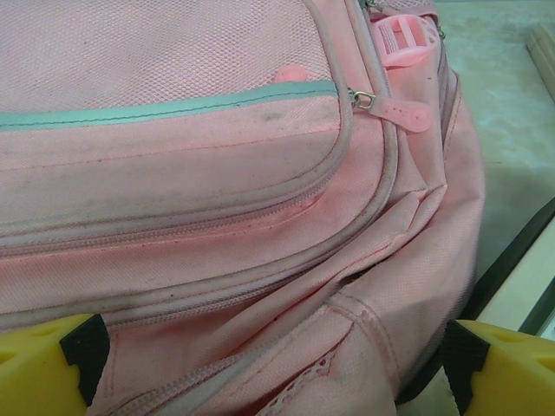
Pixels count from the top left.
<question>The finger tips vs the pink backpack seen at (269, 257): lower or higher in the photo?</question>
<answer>Lower.</answer>
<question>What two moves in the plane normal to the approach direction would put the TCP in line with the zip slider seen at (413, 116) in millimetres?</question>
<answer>Right 67 mm; up 41 mm.</answer>
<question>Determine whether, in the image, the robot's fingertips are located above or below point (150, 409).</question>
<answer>Above.</answer>
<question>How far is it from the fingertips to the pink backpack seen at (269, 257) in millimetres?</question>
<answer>Roughly 40 mm.</answer>
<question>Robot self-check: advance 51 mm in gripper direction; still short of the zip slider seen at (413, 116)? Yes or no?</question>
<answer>Yes.</answer>
